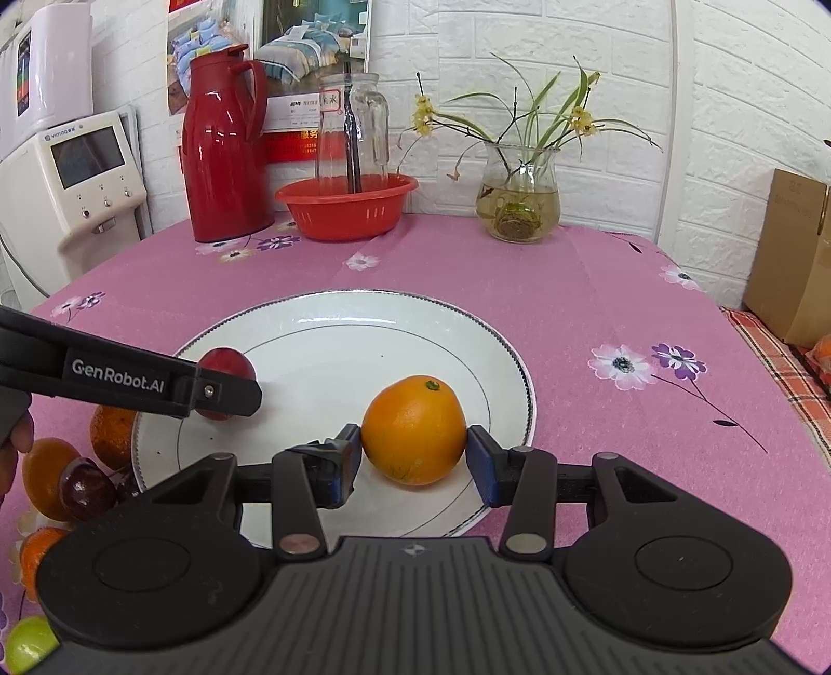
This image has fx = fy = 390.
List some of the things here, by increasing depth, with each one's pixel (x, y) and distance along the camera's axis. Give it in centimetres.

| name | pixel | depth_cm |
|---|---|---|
| dark red grape | [228, 361] | 17.7 |
| white plate | [319, 360] | 23.8 |
| red plastic basin | [342, 216] | 42.4 |
| glass vase | [518, 201] | 42.6 |
| clear glass pitcher | [352, 147] | 42.8 |
| red thermos jug | [224, 159] | 45.9 |

